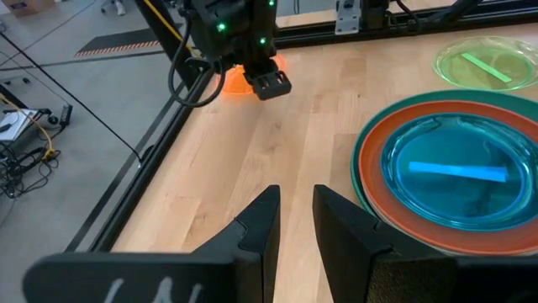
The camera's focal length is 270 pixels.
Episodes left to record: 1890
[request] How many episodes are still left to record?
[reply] 1890 episodes
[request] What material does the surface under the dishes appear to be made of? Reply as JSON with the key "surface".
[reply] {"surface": "light wood"}
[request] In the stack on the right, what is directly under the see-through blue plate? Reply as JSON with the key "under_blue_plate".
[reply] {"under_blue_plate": "orange plate"}
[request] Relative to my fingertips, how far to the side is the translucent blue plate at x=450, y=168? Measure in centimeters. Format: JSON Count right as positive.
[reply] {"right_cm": 20.0}
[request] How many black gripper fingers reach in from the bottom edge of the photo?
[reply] Two fingers
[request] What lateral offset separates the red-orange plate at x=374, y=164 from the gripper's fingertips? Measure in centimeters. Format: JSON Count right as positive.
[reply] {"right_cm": 11.6}
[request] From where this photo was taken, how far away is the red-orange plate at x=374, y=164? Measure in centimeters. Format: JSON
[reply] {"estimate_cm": 33.4}
